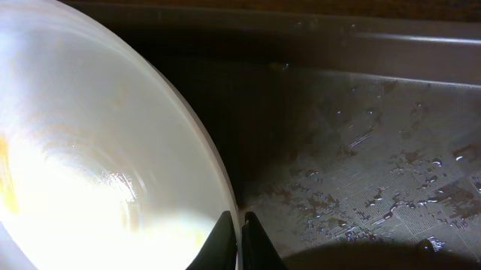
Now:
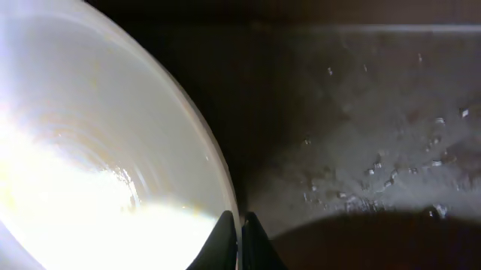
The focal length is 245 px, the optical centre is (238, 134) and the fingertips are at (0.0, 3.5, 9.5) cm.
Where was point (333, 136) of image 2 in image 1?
[338, 169]
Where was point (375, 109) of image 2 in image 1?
[378, 147]
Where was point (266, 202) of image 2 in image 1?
[271, 226]
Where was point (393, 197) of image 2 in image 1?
[391, 229]
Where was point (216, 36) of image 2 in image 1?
[235, 71]
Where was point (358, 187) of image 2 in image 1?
[359, 217]
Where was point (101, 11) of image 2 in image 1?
[125, 41]
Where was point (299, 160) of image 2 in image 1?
[305, 188]
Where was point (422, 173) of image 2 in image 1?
[419, 209]
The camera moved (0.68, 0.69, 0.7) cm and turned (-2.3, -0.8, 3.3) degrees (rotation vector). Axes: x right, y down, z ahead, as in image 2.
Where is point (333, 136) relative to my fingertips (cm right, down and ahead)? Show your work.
Same point in image 1: (338, 169)
Lens distortion: small
Corrected for the turn = (338, 169) rotated by (2.3, 0.8, -3.3) degrees = (343, 153)
Shift in y = 153 − 136 = 17 px
Pixels from centre = 153 − 134 = 19 px
Depth = (focal length × move down − pixels from centre × move ahead) ÷ shift = (245 × 0.69 − 19 × 0.7) ÷ 17 = (169.05 − 13.3) ÷ 17 = 155.75 ÷ 17 = 9.2 cm
Right of the camera = (x − centre x) × depth ÷ focal length = (333 − 238) × 9.2 ÷ 245 = 3.6 cm
Down from the camera = (y − centre y) × depth ÷ focal length = (136 − 134) × 9.2 ÷ 245 = 0.1 cm
From the fingertips = (right, down, depth) − fingertips = (3.6, 0.1, 9.2) − (0.0, 3.5, 9.5) = (3.6, -3.4, -0.3) cm
Between the fingers? no
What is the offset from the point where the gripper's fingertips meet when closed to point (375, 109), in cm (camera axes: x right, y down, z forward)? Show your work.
Same point in image 1: (378, 147)
Lens distortion: small
Corrected for the turn = (378, 147) rotated by (2.3, 0.8, -3.3) degrees = (383, 129)
Shift in y = 129 − 109 = 20 px
Pixels from centre = 129 − 134 = -5 px
Depth = (focal length × move down − pixels from centre × move ahead) ÷ shift = (245 × 0.69 − (-5) × 0.7) ÷ 20 = (169.05 − (-3.5)) ÷ 20 = 172.55 ÷ 20 = 8.6 cm
Right of the camera = (x − centre x) × depth ÷ focal length = (375 − 238) × 8.6 ÷ 245 = 4.8 cm
Down from the camera = (y − centre y) × depth ÷ focal length = (109 − 134) × 8.6 ÷ 245 = -0.9 cm
From the fingertips = (right, down, depth) − fingertips = (4.8, -0.9, 8.6) − (0.0, 3.5, 9.5) = (4.8, -4.4, -0.9) cm
Between the fingers? no
